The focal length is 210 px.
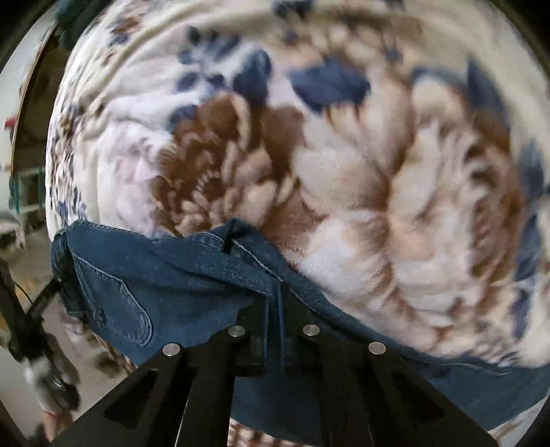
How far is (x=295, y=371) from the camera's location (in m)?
0.068

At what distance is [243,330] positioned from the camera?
7.5 centimetres

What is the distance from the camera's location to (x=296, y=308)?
0.090 metres

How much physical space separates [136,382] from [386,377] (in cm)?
8.3

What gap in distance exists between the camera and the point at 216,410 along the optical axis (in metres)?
0.042

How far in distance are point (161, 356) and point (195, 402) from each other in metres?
0.025

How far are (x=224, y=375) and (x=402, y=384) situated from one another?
60mm

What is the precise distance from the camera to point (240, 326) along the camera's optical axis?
0.077 m

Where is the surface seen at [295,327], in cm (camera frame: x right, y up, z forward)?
(1.0, -3.8, 8.0)

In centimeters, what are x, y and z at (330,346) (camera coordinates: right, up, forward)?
(2.1, -4.1, 6.7)

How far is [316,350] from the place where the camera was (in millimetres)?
69

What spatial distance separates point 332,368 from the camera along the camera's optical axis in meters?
0.057

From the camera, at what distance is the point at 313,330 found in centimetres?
7.6

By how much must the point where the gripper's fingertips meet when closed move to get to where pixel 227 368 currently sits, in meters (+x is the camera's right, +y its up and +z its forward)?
(-0.016, -0.008, -0.071)

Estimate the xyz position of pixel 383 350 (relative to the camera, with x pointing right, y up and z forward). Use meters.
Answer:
(0.041, -0.043, 0.061)

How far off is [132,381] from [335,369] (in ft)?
0.227

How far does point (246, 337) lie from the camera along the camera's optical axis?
0.241ft
